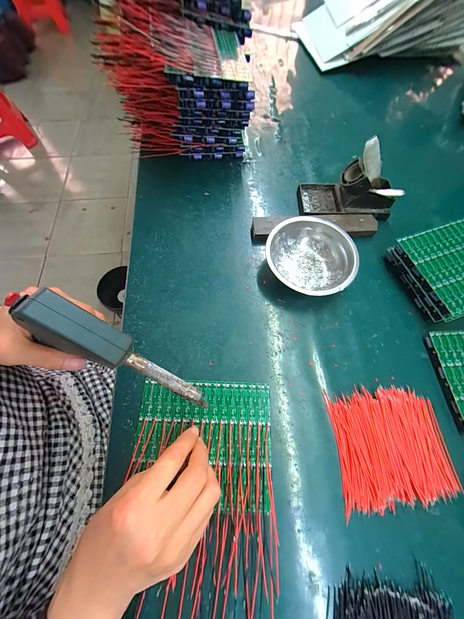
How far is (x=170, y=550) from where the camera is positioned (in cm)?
16.2

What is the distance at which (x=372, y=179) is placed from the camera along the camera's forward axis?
36.5 centimetres

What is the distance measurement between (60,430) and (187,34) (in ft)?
1.826

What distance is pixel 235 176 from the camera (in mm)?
419

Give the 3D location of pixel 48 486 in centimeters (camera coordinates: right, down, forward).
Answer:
(-20.3, 19.6, 24.7)

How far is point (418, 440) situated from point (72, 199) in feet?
5.507

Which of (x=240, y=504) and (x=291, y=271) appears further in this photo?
(x=291, y=271)

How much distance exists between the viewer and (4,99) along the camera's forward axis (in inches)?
48.72

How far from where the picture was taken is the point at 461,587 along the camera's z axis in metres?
0.215

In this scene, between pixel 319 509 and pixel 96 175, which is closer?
pixel 319 509

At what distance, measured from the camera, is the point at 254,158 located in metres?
0.441

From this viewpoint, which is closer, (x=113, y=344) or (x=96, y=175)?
(x=113, y=344)

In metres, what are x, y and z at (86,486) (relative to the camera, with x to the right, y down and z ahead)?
(-0.177, 0.216, 0.272)

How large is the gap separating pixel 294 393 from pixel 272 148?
18.32 inches

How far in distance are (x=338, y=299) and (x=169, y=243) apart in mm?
277

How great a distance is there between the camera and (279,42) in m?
0.620

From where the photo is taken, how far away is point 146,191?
39.5cm

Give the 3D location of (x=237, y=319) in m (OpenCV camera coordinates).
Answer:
(0.008, 0.014, 0.317)

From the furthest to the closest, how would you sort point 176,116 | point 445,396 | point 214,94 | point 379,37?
point 379,37, point 176,116, point 214,94, point 445,396

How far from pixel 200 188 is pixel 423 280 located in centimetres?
38.2

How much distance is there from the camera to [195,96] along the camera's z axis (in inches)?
13.09

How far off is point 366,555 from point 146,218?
0.512 meters

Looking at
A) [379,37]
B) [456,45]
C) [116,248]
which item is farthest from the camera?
[116,248]
